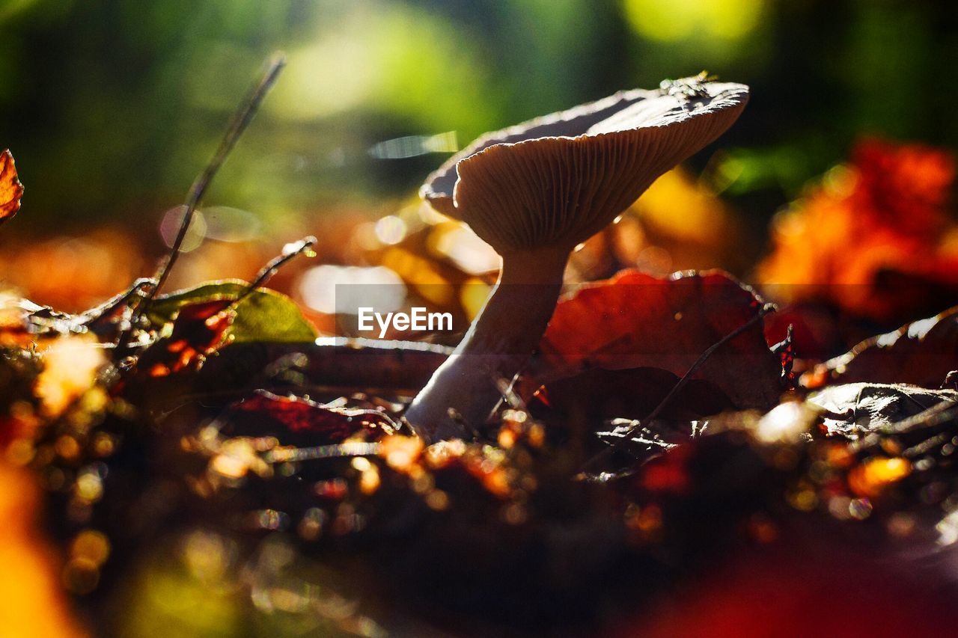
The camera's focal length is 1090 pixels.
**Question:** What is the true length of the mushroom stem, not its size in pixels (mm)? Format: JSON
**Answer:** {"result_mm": 42}

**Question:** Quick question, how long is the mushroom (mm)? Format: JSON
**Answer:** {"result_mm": 81}

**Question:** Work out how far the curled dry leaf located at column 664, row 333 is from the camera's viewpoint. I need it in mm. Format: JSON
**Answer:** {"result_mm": 194}

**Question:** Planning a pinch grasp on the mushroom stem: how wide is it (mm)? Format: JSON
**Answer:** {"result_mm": 12}

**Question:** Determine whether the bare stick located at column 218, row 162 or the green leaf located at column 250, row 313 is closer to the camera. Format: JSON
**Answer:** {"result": "bare stick"}

